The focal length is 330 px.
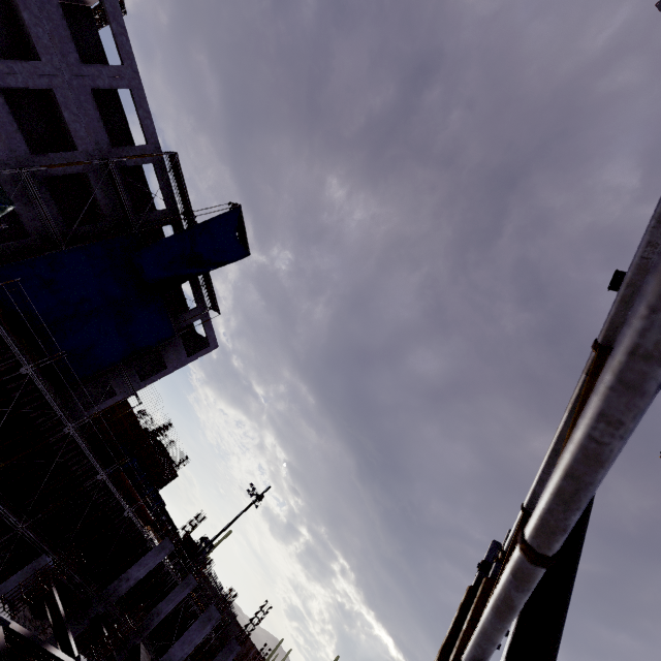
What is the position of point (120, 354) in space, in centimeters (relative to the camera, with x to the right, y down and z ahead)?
(-1439, 166, 2262)

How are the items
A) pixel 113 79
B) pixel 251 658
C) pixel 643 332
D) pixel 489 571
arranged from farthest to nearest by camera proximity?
1. pixel 251 658
2. pixel 113 79
3. pixel 489 571
4. pixel 643 332

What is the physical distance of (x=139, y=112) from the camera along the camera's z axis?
806 inches

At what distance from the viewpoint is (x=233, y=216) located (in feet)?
83.6

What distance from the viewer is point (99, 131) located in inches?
762

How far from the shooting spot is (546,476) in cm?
91

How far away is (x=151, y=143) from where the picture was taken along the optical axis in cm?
2147

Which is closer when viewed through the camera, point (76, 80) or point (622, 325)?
point (622, 325)

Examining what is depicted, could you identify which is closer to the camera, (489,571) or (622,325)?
(622,325)

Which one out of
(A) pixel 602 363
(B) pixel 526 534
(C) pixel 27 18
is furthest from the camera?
(C) pixel 27 18

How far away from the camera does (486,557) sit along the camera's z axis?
133cm

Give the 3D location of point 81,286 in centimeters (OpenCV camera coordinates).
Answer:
(-1483, -261, 1966)

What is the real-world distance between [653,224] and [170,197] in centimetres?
2736

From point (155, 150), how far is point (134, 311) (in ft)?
35.2

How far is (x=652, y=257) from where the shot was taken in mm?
577

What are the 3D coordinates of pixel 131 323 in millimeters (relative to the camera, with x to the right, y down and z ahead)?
(-13554, -458, 22531)

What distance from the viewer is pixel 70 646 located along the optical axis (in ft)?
40.0

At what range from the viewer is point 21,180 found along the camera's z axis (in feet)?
53.8

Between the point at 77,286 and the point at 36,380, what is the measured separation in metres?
5.86

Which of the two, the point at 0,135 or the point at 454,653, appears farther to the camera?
the point at 0,135

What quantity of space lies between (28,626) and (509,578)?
33.2 metres

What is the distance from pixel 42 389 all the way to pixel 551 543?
22.6m

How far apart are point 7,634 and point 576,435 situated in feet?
50.1
